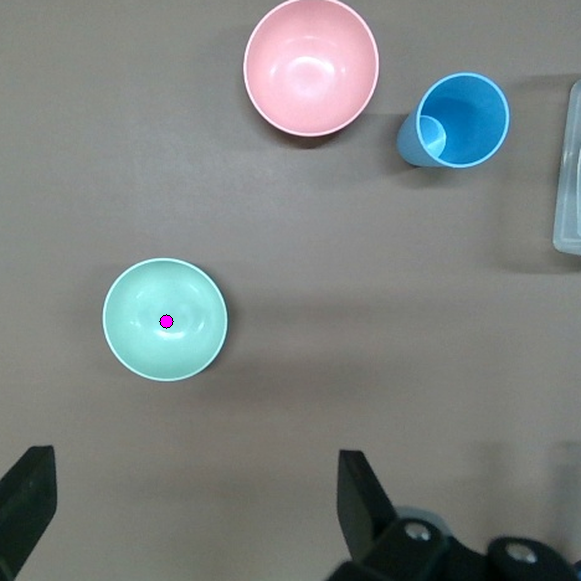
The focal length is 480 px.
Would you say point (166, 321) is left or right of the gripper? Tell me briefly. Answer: Should be left.
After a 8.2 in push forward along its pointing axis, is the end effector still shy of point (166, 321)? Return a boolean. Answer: true
